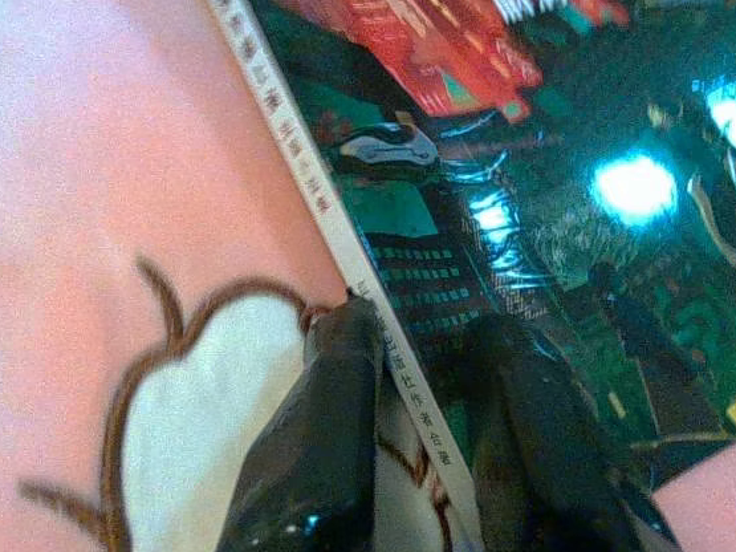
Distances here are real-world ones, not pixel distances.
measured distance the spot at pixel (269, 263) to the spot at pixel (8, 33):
80 mm
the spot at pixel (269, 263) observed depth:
106 mm
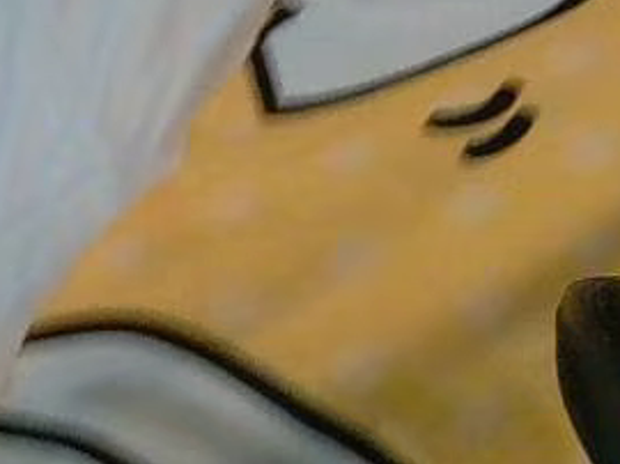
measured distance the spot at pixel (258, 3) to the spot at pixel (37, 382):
149 mm
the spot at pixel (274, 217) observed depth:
221 mm
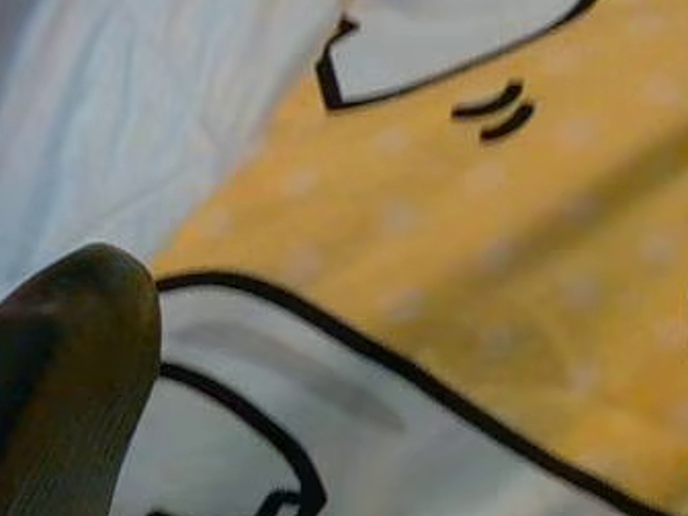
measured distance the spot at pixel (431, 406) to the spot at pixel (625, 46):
126 mm
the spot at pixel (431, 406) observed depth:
238 mm
